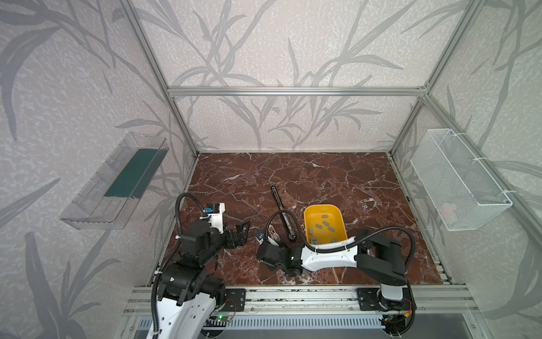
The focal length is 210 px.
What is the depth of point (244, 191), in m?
1.060
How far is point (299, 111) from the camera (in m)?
1.079
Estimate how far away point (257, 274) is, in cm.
81.4
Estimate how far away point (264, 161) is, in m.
1.195
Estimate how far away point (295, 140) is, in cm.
123.2
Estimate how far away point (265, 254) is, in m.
0.620
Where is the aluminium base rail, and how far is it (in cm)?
(234, 297), 75.6 cm
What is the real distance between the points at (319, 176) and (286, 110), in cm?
39.0
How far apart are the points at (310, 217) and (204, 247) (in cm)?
52.9
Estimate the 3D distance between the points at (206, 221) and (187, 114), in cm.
73.5
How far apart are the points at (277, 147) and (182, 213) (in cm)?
62.0
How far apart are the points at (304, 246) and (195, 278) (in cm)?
29.5
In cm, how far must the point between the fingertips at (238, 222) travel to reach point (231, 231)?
10.7
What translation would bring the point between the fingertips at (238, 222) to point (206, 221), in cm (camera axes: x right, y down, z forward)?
-4.6, -4.6, -17.0
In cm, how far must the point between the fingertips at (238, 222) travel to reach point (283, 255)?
19.1
